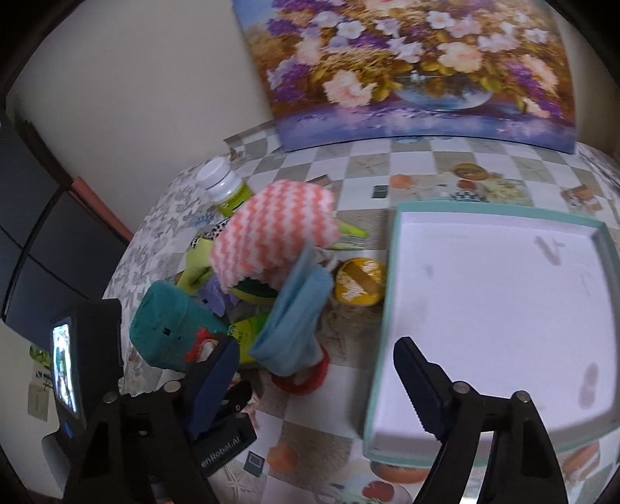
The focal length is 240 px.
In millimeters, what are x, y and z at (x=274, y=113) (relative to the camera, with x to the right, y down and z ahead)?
(-75, -300, 371)

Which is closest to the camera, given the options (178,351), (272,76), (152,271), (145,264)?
(178,351)

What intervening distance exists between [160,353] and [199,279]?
0.517 ft

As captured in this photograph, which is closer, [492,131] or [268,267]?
[268,267]

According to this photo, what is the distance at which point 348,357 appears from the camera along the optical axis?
197 mm

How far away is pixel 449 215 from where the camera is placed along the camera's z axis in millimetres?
214

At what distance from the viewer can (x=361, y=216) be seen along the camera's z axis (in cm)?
27.3

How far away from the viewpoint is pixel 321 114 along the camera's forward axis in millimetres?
350

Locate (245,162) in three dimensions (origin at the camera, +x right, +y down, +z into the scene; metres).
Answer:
(-0.154, -0.250, 0.479)

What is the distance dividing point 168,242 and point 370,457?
49.4 centimetres

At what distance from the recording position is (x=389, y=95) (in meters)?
0.290

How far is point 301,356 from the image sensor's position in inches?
6.34

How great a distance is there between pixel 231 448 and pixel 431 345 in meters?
0.164

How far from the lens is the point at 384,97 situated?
11.60 inches

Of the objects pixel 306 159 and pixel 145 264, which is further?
pixel 145 264

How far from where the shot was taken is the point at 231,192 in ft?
0.987
